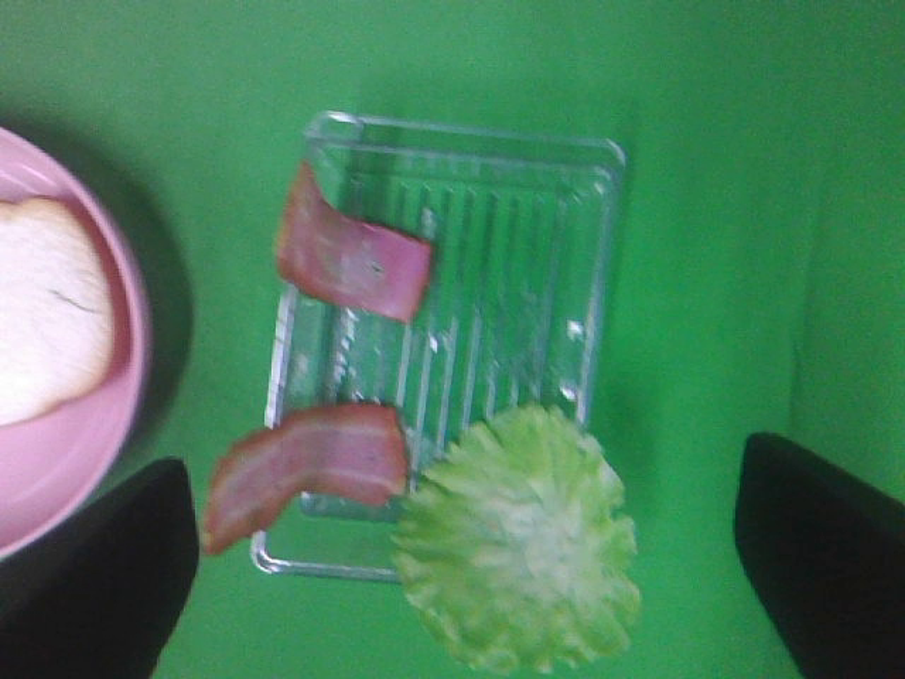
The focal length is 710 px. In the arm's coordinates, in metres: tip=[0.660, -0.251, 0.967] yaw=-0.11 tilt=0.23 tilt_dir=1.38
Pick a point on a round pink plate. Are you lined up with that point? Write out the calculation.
Round pink plate: pixel (58, 453)
Where the gripper would land: (432, 315)
Error right in the image: about -0.176 m
Error up in the image: about -0.067 m
Image right, in the arm's axes = (cos(yaw), sin(yaw)) = (cos(-0.11), sin(-0.11)) = (0.994, -0.110)
Image up, in the arm's axes = (-sin(yaw), cos(yaw)) = (0.110, 0.994)
Move = error right * image right + error up * image up = -0.176 * (0.994, -0.110) + (-0.067) * (0.110, 0.994) = (-0.182, -0.047) m
New position = tip + move = (0.660, -0.251) + (-0.182, -0.047) = (0.478, -0.298) m
Length of the move = sqrt((-0.182)^2 + (-0.047)^2) = 0.188 m
Lined up (within 0.02 m)? 0.188 >= 0.02, so no
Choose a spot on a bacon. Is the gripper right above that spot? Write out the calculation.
Bacon: pixel (344, 451)
Where the gripper would land: (432, 315)
Error right in the image: about -0.041 m
Error up in the image: about -0.064 m
Image right, in the arm's axes = (cos(yaw), sin(yaw)) = (cos(-0.11), sin(-0.11)) = (0.994, -0.110)
Image up, in the arm's axes = (-sin(yaw), cos(yaw)) = (0.110, 0.994)
Move = error right * image right + error up * image up = -0.041 * (0.994, -0.110) + (-0.064) * (0.110, 0.994) = (-0.048, -0.059) m
New position = tip + move = (0.660, -0.251) + (-0.048, -0.059) = (0.612, -0.310) m
Length of the move = sqrt((-0.048)^2 + (-0.059)^2) = 0.076 m
Lined up (within 0.02 m)? 0.076 >= 0.02, so no
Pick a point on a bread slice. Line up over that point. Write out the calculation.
Bread slice: pixel (54, 290)
Where the gripper would land: (432, 315)
Error right in the image: about -0.168 m
Error up in the image: about 0.012 m
Image right, in the arm's axes = (cos(yaw), sin(yaw)) = (cos(-0.11), sin(-0.11)) = (0.994, -0.110)
Image up, in the arm's axes = (-sin(yaw), cos(yaw)) = (0.110, 0.994)
Move = error right * image right + error up * image up = -0.168 * (0.994, -0.110) + 0.012 * (0.110, 0.994) = (-0.166, 0.030) m
New position = tip + move = (0.660, -0.251) + (-0.166, 0.030) = (0.494, -0.221) m
Length of the move = sqrt((-0.166)^2 + 0.030^2) = 0.169 m
Lined up already (within 0.02 m)? 0.169 >= 0.02, so no
